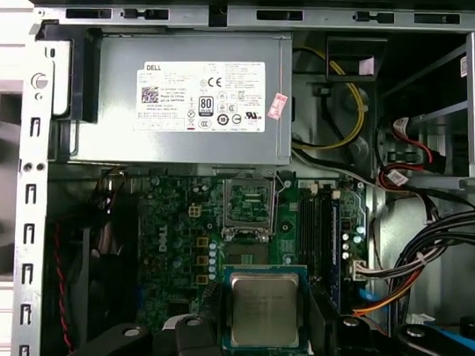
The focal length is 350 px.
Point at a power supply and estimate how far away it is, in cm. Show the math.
Position in the image: (179, 112)
Edges: (99, 95), (286, 98)
Size in the image = √((286 - 99)² + (98 - 95)²) = 187 px
True size ≈ 11.2 cm
Distance from the camera = focal length × true size / size in the image = 350 × 11.2 / 187 = 21.0 cm
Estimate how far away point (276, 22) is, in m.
0.201
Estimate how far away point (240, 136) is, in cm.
20.8
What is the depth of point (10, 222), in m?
0.358
